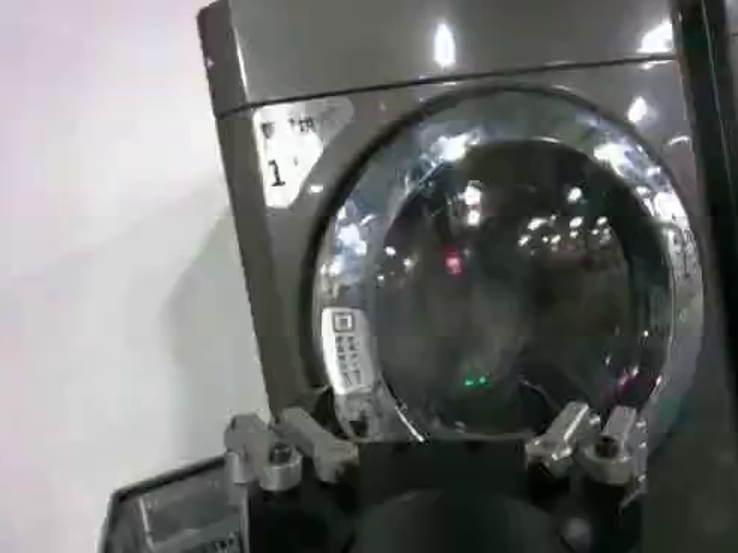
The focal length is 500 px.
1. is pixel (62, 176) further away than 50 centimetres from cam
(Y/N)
Y
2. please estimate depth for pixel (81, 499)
about 1.114 metres
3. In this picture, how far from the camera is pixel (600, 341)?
about 0.663 metres
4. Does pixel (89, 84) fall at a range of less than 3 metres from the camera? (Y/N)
Y
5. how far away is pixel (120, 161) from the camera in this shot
about 1.200 metres
